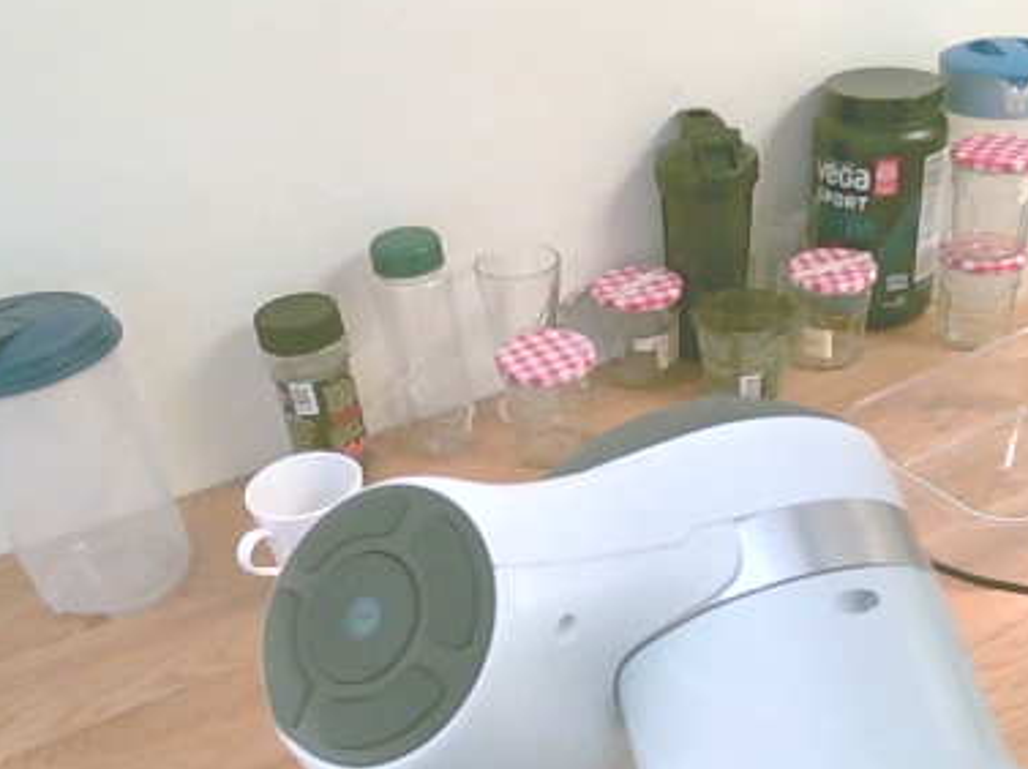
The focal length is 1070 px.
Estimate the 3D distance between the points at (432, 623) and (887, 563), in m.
0.115
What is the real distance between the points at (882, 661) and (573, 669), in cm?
7.5
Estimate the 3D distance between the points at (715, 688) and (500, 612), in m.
0.057
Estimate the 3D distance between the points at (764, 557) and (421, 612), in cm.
8.5
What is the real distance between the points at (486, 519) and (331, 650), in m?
0.049
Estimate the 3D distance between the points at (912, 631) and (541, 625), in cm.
9.2
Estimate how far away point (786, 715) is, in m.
0.251
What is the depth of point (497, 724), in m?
0.248
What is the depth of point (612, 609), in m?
0.258
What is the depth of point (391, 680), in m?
0.246
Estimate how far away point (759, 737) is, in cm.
25.1
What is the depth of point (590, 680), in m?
0.275
